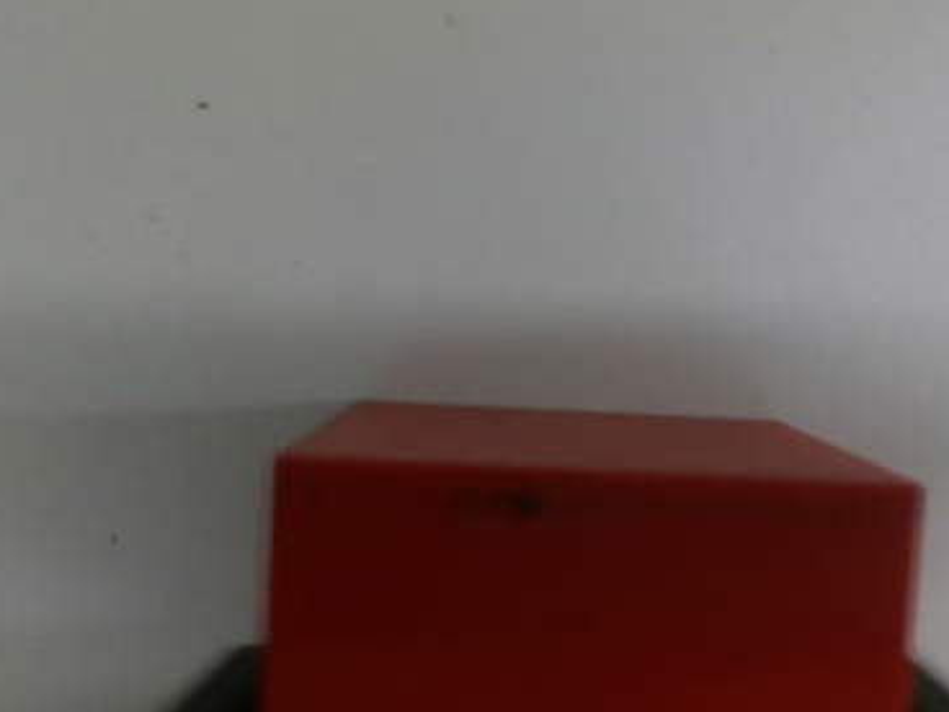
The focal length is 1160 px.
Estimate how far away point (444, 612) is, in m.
0.094
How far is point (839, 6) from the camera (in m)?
0.138
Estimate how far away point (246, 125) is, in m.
0.136
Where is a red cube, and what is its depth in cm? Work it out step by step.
Position in the image: (584, 646)
Edge pixels: (269, 638), (908, 666)
Apparent size = sqrt((908 - 269)**2 + (666 - 638)**2) = 640 px
Real size ~ 5.3 cm
Depth = focal length * real size / apparent size = 1160 * 5.3 / 640 = 9.6 cm
